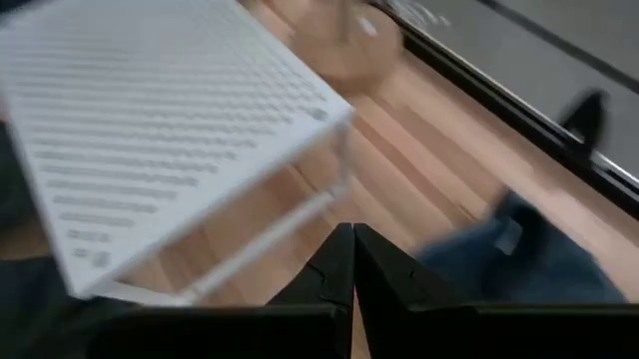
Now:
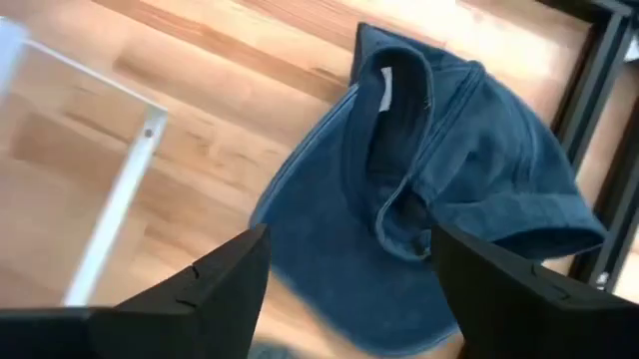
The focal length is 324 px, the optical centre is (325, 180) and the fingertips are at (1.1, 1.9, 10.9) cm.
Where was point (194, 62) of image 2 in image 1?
[381, 166]
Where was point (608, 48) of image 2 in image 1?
out of view
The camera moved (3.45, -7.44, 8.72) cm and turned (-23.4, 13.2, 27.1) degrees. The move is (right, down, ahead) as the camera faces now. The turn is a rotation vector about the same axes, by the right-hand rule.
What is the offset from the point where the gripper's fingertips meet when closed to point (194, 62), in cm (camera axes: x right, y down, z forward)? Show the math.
Match in image 1: (381, 166)
Lens distortion: small
Corrected for the turn = (381, 166) rotated by (23.4, -13.2, -27.1) degrees = (262, 19)
Parallax in x = 262 − 194 = 68 px
Pixels from centre = 262 − 325 = -63 px
Depth = (focal length × move right − pixels from centre × move ahead) / parallax = (324 × 3.45 − (-63) × 8.72) / 68 = (1117.8 − (-549.36)) / 68 = 1667.16 / 68 = 24.5 cm
Right of the camera = (x − centre x) × depth / focal length = (194 − 325) × 24.5 / 324 = -9.9 cm
Down from the camera = (y − centre y) × depth / focal length = (62 − 180) × 24.5 / 324 = -8.9 cm
Offset = (right, down, depth) − fingertips = (-9.9, -8.9, 24.5) − (1.1, 1.9, 10.9) = (-11.0, -10.8, 13.6) cm
Between the fingers? no
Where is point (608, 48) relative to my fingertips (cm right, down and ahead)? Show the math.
Match in image 1: out of view, so can't triangulate
Estimated depth ≈ 22.9 cm
Right of the camera ≈ 20.3 cm
Down from the camera ≈ -9.4 cm
Offset = (right, down, depth) − fingertips = (20.3, -9.4, 22.9) − (1.1, 1.9, 10.9) = (19.2, -11.3, 12.0) cm
Between the fingers? no
